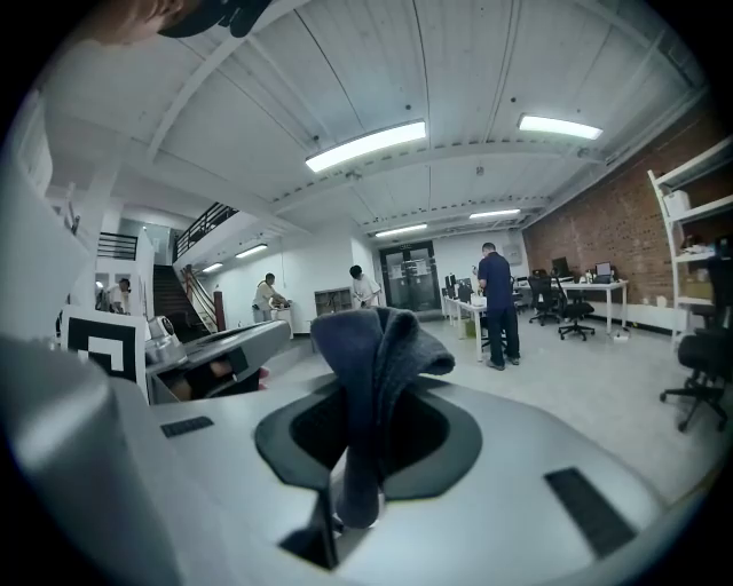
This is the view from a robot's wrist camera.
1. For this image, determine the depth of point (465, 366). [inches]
Approximately 77.3 in.
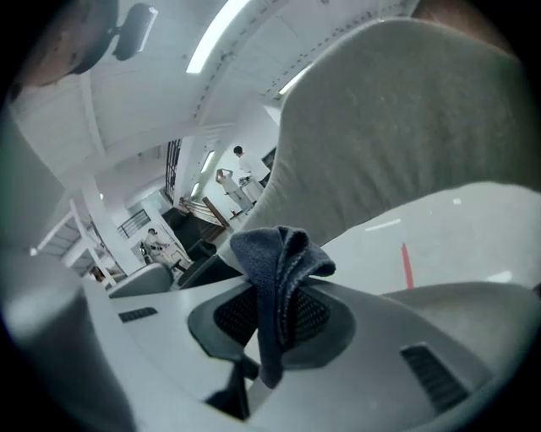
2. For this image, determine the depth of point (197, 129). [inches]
Approximately 88.7 in.
